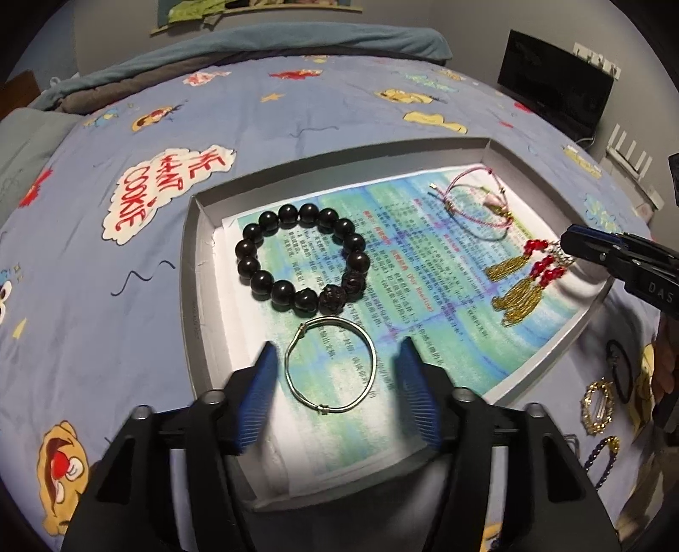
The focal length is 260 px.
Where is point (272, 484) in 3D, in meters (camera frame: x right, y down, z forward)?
(-0.030, 0.090, 0.087)

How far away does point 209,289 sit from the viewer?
0.140 meters

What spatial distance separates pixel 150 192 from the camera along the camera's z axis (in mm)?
197

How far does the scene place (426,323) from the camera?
0.460ft

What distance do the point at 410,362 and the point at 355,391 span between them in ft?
0.114

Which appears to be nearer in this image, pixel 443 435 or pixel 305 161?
pixel 443 435

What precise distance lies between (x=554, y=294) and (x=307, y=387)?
188 millimetres

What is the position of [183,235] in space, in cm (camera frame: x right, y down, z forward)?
(-9.3, -2.7, 13.5)

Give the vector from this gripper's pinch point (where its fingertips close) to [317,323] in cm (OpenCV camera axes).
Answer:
(-1.2, -1.2, 0.7)

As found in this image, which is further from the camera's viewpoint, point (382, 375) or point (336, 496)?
point (382, 375)

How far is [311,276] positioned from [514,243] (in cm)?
16.4

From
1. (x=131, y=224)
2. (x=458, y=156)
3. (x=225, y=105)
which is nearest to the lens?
(x=131, y=224)

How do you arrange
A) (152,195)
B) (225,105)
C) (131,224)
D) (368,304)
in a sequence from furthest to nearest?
(225,105), (152,195), (131,224), (368,304)

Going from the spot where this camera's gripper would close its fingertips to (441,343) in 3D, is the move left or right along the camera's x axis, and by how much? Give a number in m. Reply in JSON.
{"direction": "right", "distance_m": 0.056}

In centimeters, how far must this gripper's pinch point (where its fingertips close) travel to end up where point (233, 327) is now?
5.9

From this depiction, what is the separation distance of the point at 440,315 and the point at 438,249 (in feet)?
0.168

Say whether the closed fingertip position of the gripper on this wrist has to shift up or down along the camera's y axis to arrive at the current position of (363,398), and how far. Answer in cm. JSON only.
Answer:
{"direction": "down", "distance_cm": 2.1}

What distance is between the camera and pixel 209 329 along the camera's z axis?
4.77 inches

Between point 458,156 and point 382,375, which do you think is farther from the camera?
point 458,156

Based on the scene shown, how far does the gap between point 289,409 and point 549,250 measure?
23.3 centimetres

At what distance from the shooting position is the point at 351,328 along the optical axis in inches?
5.41

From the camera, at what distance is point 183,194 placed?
19.4cm

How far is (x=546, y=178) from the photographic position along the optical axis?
264 millimetres

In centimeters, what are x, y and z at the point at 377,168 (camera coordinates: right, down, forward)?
(3.2, -9.4, 20.4)

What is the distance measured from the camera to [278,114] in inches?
12.04

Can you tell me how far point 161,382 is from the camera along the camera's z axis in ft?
0.367

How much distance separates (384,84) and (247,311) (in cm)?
55.0
